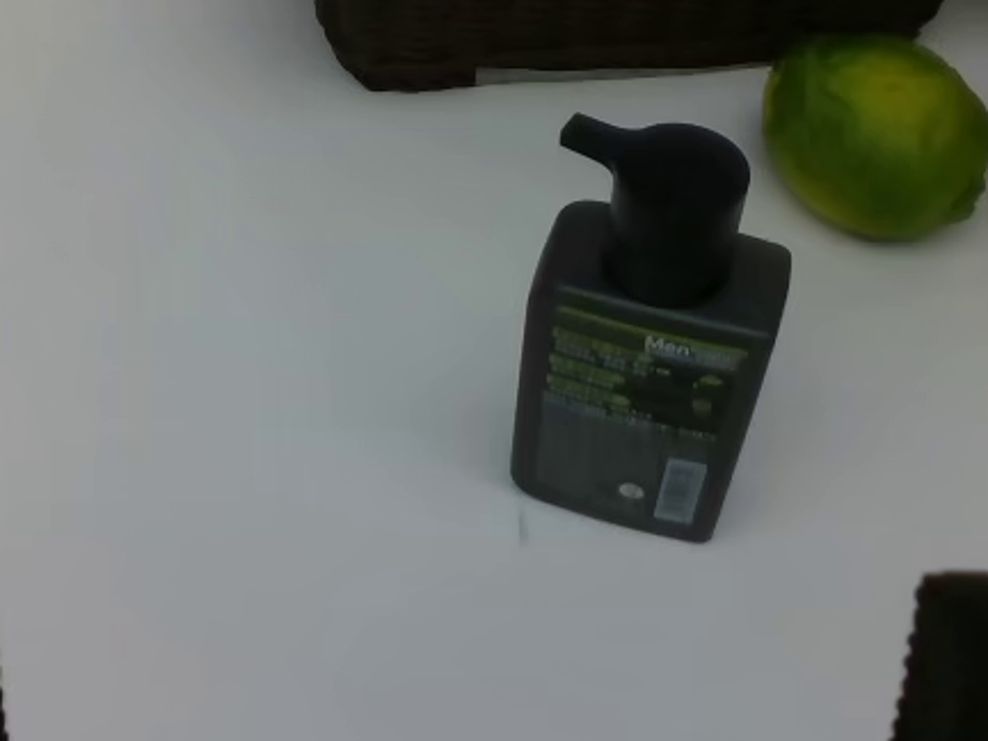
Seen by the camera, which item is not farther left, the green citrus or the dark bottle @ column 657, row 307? The green citrus
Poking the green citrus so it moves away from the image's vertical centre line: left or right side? Left
